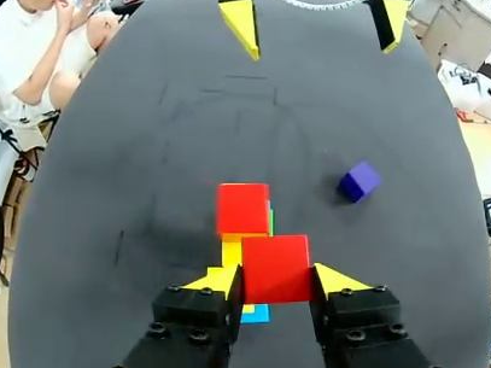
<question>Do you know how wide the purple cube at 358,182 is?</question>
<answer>4.5 centimetres</answer>
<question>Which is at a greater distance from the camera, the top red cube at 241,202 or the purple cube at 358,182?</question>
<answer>The purple cube</answer>
